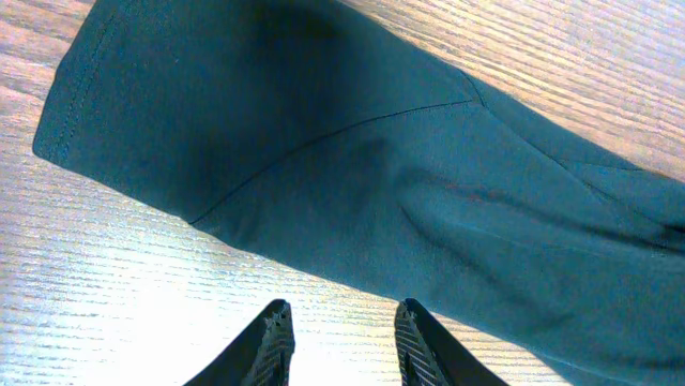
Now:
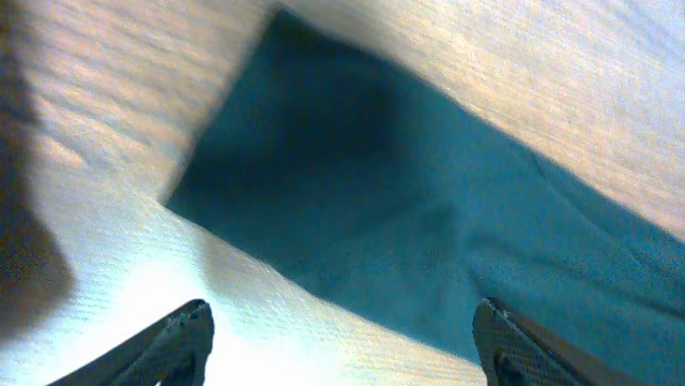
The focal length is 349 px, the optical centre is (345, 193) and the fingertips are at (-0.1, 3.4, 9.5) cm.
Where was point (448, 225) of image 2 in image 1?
[377, 161]
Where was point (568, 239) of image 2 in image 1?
[512, 170]
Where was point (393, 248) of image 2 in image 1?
[313, 187]
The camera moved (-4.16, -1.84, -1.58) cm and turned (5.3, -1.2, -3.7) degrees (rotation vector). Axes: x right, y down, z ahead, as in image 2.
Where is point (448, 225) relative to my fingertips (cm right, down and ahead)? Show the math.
Match in image 1: (377, 161)
Lens distortion: small
With the camera's turn undone = (377, 161) rotated by (-5.3, 1.2, 3.7) degrees = (385, 196)
Parallax in x = 385 - 448 = -63 px
Pixels from centre = 385 - 345 = 40 px
Depth = (focal length * move right - pixels from centre * move ahead) / parallax = (349 * (-4.16) - 40 * (-1.58)) / (-63) = (-1451.84 - (-63.2)) / (-63) = -1388.64 / (-63) = 22.0 cm
Right of the camera = (x - centre x) * depth / focal length = (448 - 345) * 22.0 / 349 = 6.5 cm
Down from the camera = (y - centre y) * depth / focal length = (225 - 193) * 22.0 / 349 = 2.0 cm
Offset = (right, down, depth) - fingertips = (6.5, 2.0, 22.0) - (-0.1, 3.4, 9.5) = (6.6, -1.4, 12.5) cm
Would the fingertips close on that exact spot? no
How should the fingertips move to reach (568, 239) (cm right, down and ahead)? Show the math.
Match in image 1: (512, 170)
Lens distortion: small
With the camera's turn undone = (512, 170) rotated by (-5.3, 1.2, 3.7) degrees = (521, 213)
Parallax in x = 521 - 568 = -47 px
Pixels from centre = 521 - 345 = 176 px
Depth = (focal length * move right - pixels from centre * move ahead) / parallax = (349 * (-4.16) - 176 * (-1.58)) / (-47) = (-1451.84 - (-278.08)) / (-47) = -1173.76 / (-47) = 25.0 cm
Right of the camera: about 16.2 cm
Down from the camera: about 3.3 cm
Offset = (right, down, depth) - fingertips = (16.2, 3.3, 25.0) - (-0.1, 3.4, 9.5) = (16.3, -0.1, 15.5) cm
Would the fingertips close on that exact spot? no
